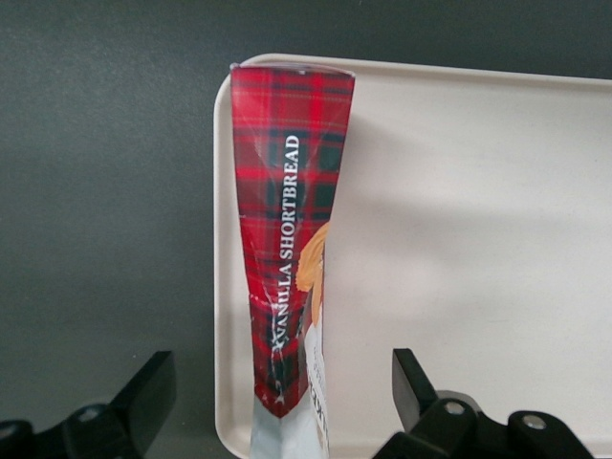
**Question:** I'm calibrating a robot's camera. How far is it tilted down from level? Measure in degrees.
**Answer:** 78

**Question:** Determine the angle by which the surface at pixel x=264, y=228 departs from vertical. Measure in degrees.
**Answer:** 68

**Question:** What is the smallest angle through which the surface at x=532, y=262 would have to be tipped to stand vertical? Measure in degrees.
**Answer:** 90

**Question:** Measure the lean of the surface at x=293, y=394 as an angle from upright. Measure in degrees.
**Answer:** 74

